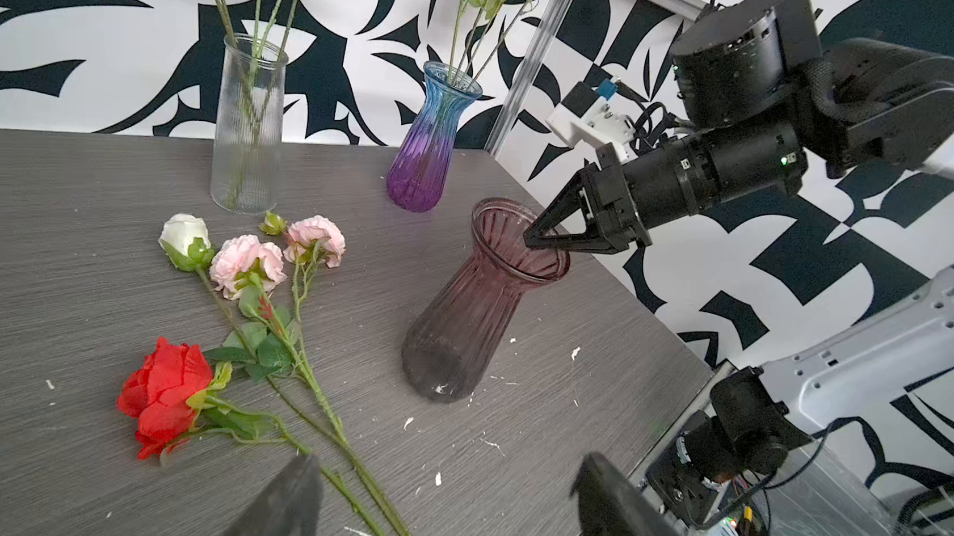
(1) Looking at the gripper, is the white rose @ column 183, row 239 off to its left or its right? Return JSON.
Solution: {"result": "left"}
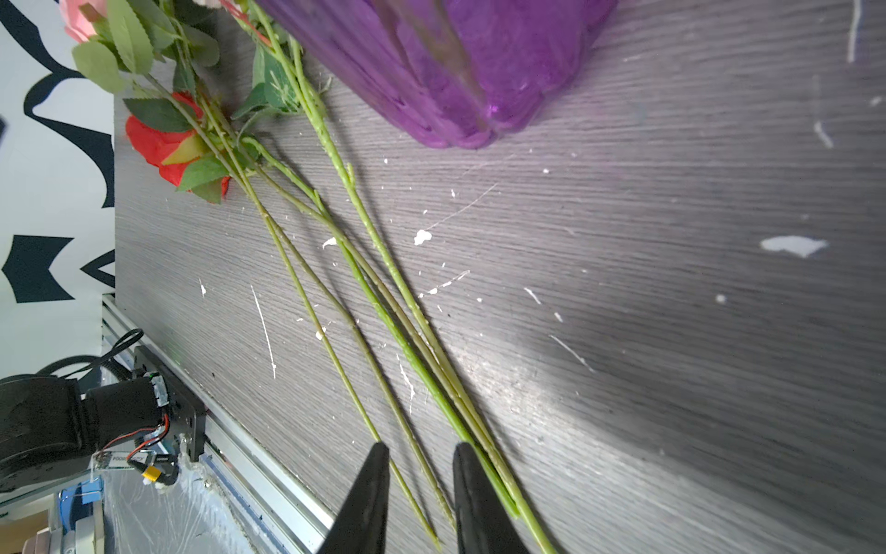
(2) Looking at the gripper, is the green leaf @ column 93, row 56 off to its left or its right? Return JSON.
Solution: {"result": "left"}
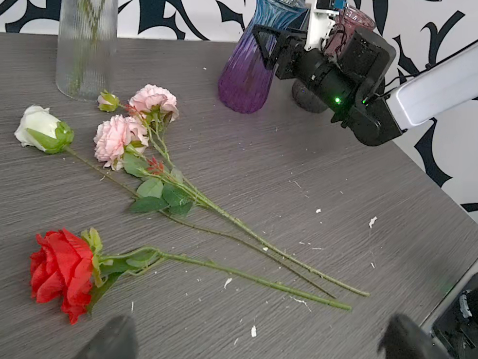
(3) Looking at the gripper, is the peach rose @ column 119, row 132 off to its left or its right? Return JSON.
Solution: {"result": "left"}
